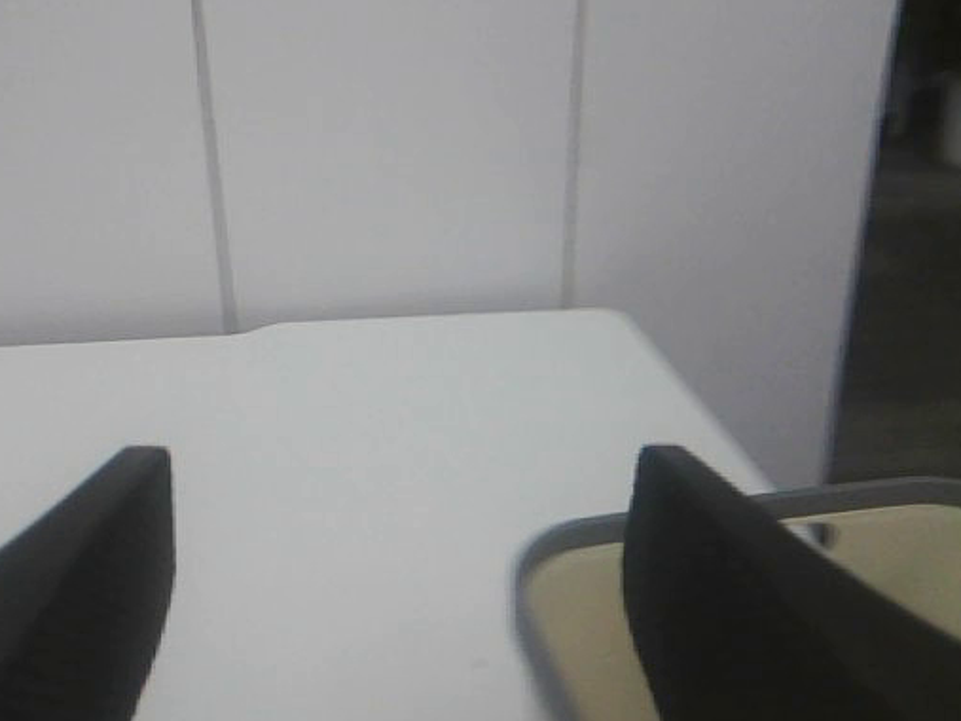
- the beige bin seen at (914,570) sideways correction (centimetres): right by 25.1
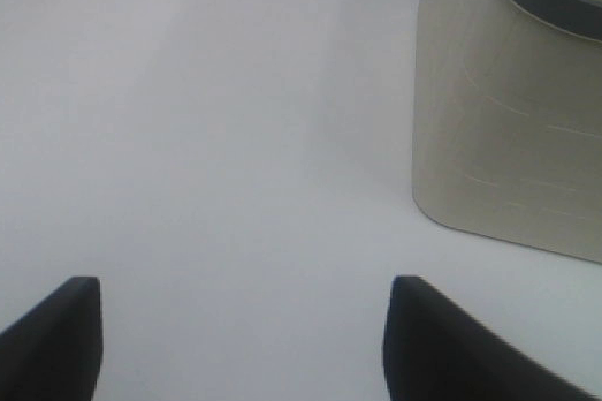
- the beige bin seen at (497,130) sideways correction (centimetres): right by 15.8
